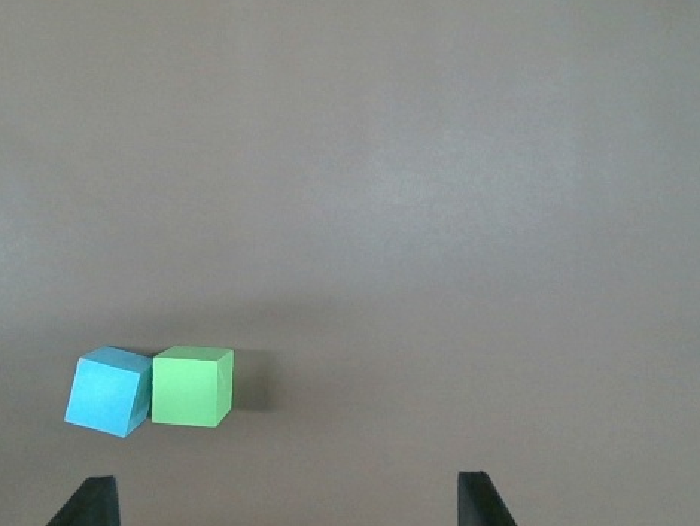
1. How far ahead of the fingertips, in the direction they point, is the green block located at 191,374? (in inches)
About 13.6 in.
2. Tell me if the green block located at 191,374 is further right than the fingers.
Nope.
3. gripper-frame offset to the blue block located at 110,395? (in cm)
Left: 18.2 cm; down: 9.3 cm; forward: 34.9 cm.
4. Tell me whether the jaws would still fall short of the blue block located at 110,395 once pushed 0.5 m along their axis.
Nope.
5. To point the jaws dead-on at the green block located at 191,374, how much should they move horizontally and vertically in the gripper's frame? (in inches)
Left: 4.2 in; down: 2.8 in.
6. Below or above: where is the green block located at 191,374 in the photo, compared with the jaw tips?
Above.
